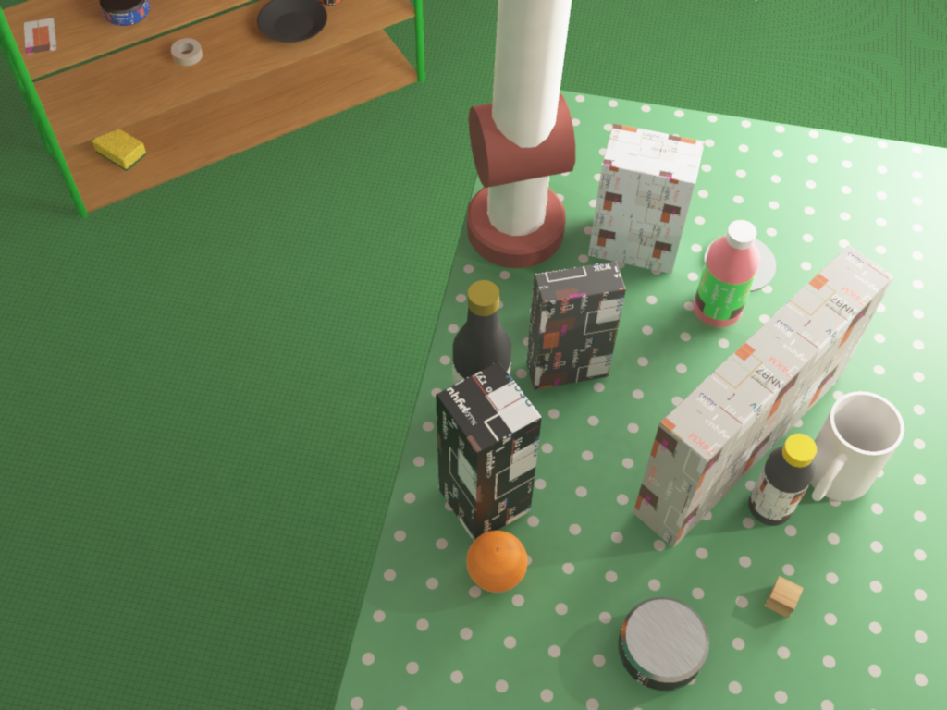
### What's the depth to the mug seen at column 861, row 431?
1.23 m

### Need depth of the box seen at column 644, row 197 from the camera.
1.29 m

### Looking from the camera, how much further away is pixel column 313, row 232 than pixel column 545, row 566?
1.15 m

